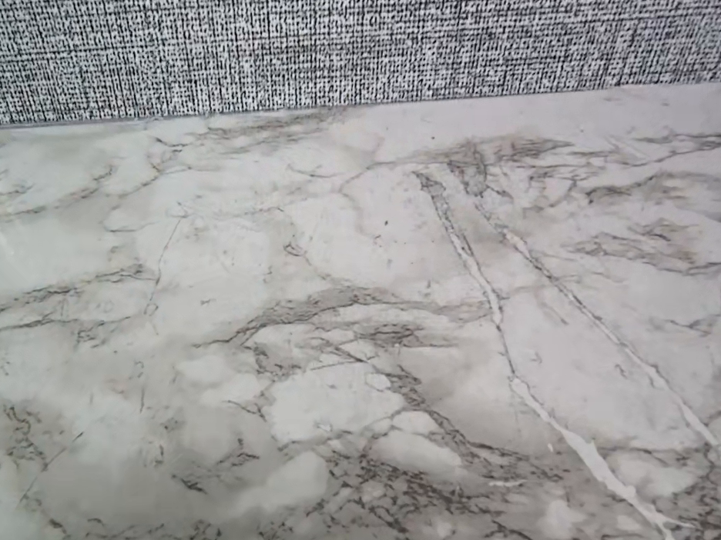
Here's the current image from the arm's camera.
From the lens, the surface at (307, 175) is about 13.5 inches away.
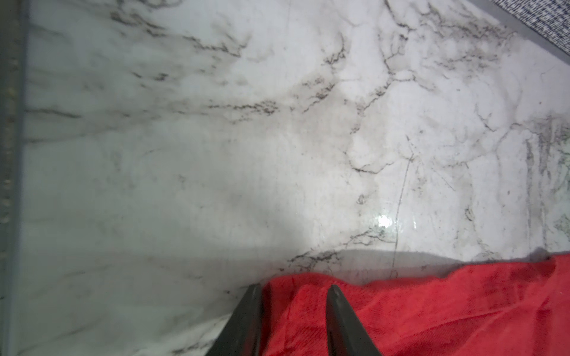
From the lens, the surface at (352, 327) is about 2.6 inches away.
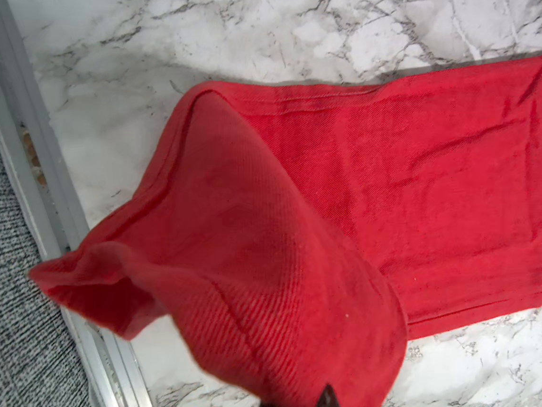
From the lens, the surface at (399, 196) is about 11.3 inches away.
